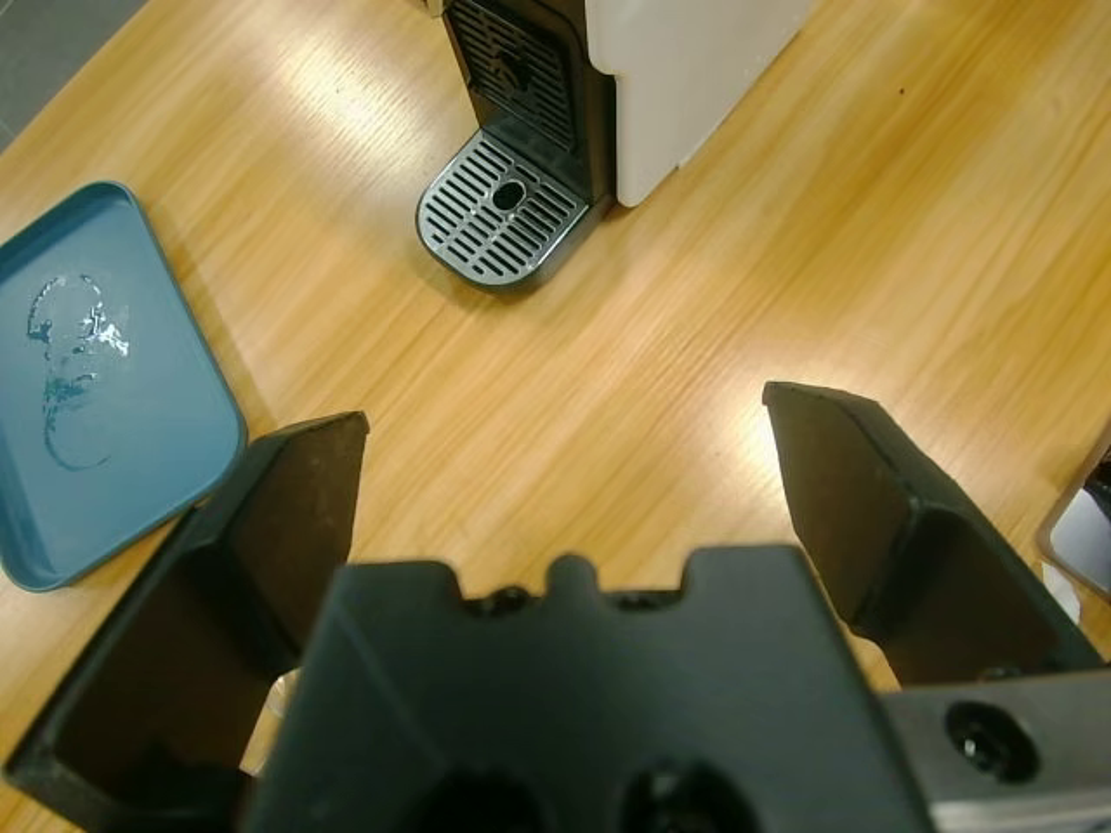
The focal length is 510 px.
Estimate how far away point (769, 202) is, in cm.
29.9
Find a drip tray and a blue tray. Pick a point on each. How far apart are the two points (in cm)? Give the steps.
Drip tray: pixel (495, 217), depth ≈ 28.7 cm
Blue tray: pixel (122, 424), depth ≈ 31.2 cm
Difference in the image plane ≈ 25.9 cm
Depth difference = 31.2 − 28.7 = 2.5 cm
Distance = √(difference in the image plane² + depth difference²) = √(25.9² + 2.5²) = 26.0 cm
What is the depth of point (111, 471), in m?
0.31
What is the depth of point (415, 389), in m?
0.30
